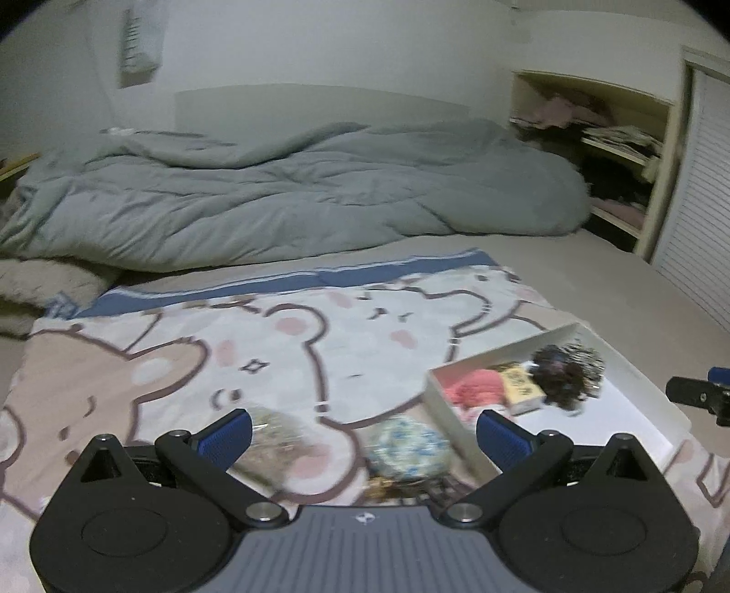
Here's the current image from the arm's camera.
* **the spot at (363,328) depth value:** 514 millimeters.
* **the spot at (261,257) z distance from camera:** 689 millimeters.
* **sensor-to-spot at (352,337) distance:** 496 millimeters.
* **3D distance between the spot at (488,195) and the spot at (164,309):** 905 millimeters.
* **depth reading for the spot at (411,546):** 52 millimeters.
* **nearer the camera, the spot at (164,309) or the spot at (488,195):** The spot at (164,309).
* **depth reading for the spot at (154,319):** 472 millimeters.
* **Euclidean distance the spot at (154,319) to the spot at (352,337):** 322 millimeters.
